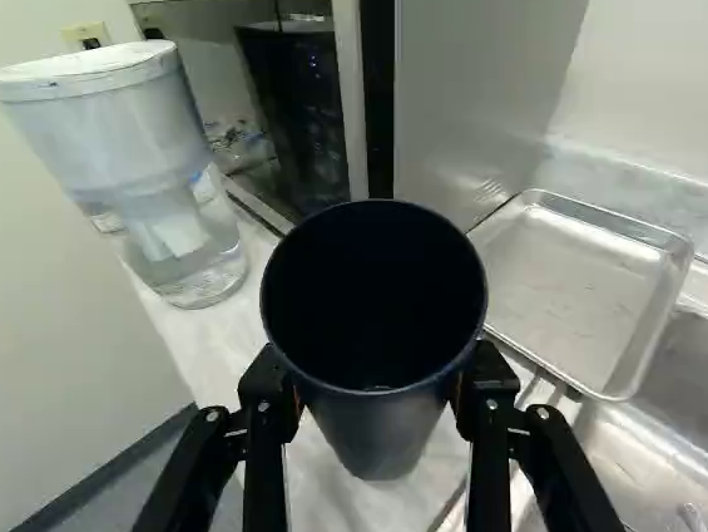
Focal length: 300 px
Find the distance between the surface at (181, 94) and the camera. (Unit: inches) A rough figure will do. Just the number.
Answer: 10
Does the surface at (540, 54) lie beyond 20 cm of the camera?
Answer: Yes.
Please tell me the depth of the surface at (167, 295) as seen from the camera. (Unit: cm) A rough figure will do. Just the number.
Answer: 37
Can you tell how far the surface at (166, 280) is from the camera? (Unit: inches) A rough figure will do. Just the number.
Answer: 14
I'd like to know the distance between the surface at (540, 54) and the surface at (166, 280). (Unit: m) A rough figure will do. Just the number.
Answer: 0.49
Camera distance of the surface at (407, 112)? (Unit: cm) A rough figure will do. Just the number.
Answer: 23
